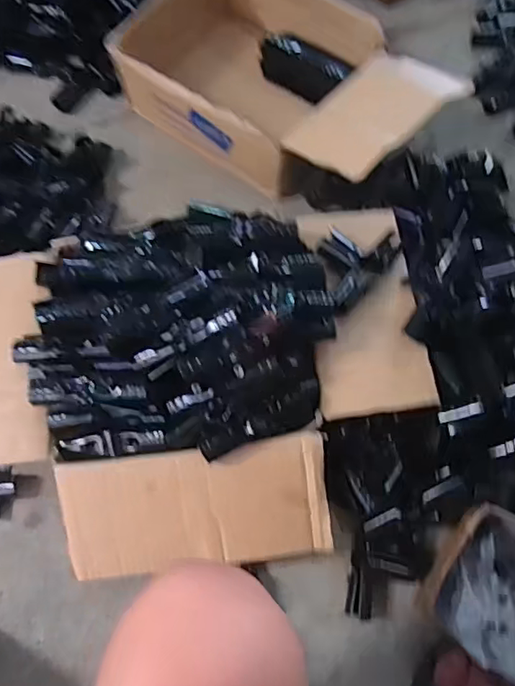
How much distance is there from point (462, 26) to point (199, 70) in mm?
466

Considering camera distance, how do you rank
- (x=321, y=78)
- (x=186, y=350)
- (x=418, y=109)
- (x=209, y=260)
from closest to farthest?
1. (x=186, y=350)
2. (x=209, y=260)
3. (x=418, y=109)
4. (x=321, y=78)

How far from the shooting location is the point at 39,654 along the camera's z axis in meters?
0.704

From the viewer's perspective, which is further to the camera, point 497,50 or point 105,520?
point 497,50

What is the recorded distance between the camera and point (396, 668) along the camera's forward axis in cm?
66.5

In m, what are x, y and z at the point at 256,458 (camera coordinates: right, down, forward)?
(-0.001, 0.129, 0.631)

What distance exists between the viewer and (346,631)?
689 mm

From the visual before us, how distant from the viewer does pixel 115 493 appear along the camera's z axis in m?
0.639

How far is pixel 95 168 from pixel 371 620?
2.532 ft

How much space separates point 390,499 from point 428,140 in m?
0.585

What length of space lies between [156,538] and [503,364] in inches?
17.20

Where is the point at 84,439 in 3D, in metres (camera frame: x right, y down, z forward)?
(-0.200, 0.112, 0.656)

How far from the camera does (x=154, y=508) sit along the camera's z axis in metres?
0.637

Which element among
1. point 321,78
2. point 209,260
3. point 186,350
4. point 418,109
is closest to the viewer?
point 186,350

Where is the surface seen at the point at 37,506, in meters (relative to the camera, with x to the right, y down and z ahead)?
(-0.294, 0.218, 0.758)

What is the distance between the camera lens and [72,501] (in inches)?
25.11

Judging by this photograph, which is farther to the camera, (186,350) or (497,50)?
(497,50)

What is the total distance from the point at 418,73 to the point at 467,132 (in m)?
0.178

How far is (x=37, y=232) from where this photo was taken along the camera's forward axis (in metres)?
0.838

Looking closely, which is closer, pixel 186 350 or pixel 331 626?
pixel 186 350

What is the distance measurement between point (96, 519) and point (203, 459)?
5.56 inches

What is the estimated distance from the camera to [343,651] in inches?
26.88

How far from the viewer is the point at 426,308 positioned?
655 millimetres
